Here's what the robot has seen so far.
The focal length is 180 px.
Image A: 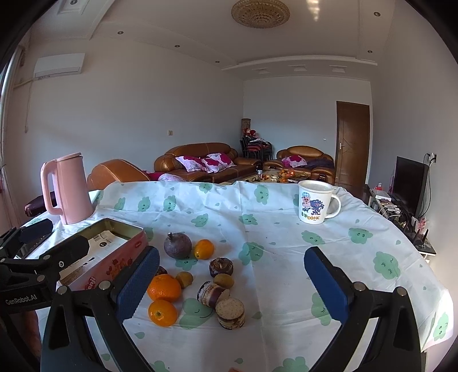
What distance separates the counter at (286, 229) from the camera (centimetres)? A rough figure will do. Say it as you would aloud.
forty centimetres
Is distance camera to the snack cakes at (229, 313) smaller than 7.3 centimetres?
no
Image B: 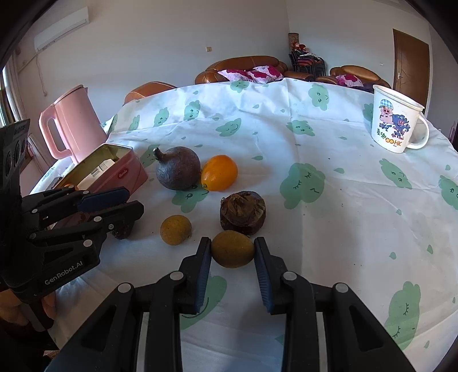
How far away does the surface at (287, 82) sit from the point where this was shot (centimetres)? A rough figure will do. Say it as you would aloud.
thirty-one centimetres
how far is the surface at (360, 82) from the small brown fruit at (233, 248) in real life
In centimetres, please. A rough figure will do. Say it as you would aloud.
three hundred sixty-three centimetres
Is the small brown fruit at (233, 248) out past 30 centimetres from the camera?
no
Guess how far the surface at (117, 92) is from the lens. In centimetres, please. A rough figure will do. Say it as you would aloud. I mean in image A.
one hundred eighty-eight centimetres
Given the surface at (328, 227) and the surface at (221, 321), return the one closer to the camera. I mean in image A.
the surface at (221, 321)
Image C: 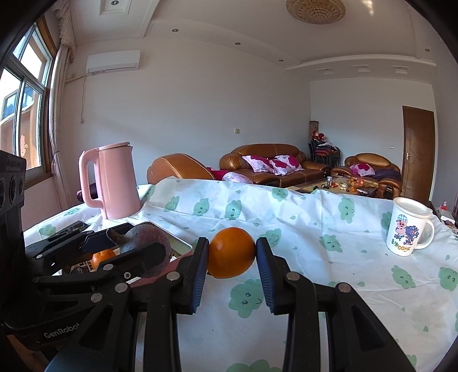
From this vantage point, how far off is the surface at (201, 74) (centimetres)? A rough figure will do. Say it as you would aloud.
two hundred thirty-three centimetres
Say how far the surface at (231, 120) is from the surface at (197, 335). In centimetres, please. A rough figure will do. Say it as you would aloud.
three hundred ten centimetres
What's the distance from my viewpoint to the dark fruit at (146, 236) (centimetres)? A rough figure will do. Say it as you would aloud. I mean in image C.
thirteen centimetres
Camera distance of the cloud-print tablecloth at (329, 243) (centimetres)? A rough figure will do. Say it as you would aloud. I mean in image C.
twenty-nine centimetres
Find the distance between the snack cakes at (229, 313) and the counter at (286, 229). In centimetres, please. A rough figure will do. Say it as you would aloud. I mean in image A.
twenty-eight centimetres
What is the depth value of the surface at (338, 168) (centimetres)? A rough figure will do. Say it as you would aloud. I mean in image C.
three hundred centimetres
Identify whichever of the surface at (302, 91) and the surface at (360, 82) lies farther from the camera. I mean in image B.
the surface at (360, 82)
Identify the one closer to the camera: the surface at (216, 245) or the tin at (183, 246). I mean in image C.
the surface at (216, 245)
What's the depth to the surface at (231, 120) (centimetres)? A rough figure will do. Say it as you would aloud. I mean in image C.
two hundred eighty-six centimetres
